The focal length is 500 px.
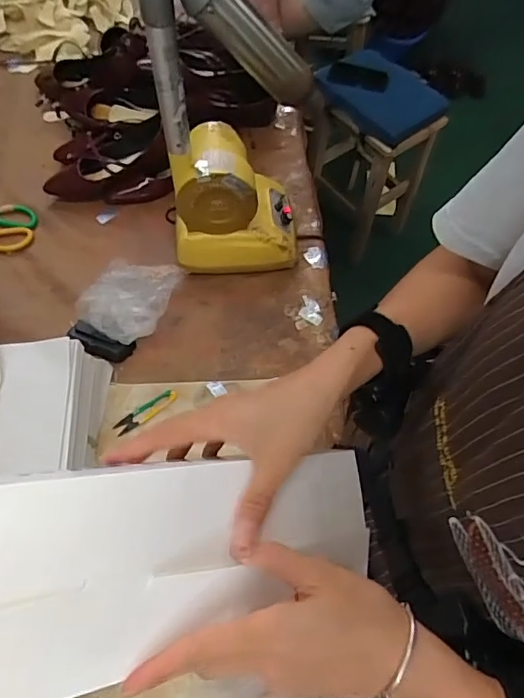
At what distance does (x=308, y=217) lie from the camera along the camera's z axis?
978mm

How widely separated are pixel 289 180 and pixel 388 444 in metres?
0.708

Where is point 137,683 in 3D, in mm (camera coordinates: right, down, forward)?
(-66, 177, 268)

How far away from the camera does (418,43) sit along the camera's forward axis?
205.0 centimetres

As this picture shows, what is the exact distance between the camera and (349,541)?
35.3 cm

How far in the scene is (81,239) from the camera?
93.4cm

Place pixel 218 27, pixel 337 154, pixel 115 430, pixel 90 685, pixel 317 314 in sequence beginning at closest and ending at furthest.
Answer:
pixel 90 685 < pixel 218 27 < pixel 115 430 < pixel 317 314 < pixel 337 154

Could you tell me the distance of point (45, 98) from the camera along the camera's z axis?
108.7 centimetres

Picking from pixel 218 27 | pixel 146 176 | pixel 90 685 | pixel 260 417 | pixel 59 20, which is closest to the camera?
pixel 90 685

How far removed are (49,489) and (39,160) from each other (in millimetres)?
970

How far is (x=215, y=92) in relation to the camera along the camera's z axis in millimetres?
971

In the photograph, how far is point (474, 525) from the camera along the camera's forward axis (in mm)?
304

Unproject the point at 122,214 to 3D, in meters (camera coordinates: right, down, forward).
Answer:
(-0.269, -0.261, 0.986)

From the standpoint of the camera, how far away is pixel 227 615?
29.8 cm

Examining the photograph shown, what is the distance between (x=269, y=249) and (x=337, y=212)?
3.128ft

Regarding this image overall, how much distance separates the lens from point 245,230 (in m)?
0.847

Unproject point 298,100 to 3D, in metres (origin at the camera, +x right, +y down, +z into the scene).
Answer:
(0.048, -0.323, 0.653)

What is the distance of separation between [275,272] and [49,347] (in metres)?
0.404

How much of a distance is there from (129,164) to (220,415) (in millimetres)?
753

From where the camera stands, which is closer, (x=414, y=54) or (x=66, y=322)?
(x=66, y=322)

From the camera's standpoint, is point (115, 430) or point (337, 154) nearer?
point (115, 430)

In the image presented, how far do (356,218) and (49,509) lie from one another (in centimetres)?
162.0

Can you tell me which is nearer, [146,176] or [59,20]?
[146,176]
